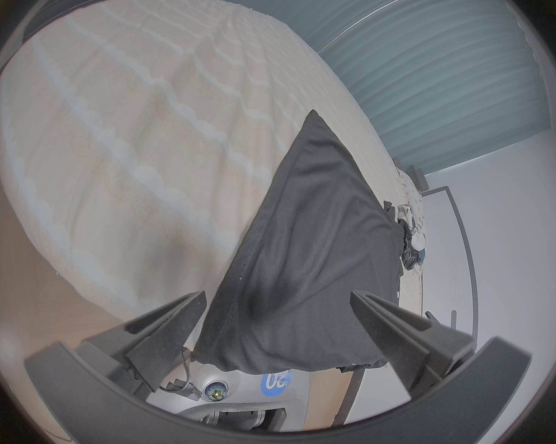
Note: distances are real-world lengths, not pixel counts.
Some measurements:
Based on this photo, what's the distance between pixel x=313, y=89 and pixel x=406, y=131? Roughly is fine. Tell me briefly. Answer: A string stretched from pixel x=313, y=89 to pixel x=406, y=131 would measure 1528mm.
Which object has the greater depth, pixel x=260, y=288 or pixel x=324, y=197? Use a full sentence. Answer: Between pixel x=260, y=288 and pixel x=324, y=197, the more distant from the lens is pixel x=324, y=197.
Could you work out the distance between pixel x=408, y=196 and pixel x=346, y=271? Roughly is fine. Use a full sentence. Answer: In the real scene, pixel x=408, y=196 and pixel x=346, y=271 are separated by 1285mm, point to point.
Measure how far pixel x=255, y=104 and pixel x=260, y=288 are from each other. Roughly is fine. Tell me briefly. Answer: The distance from pixel x=255, y=104 to pixel x=260, y=288 is 229mm.
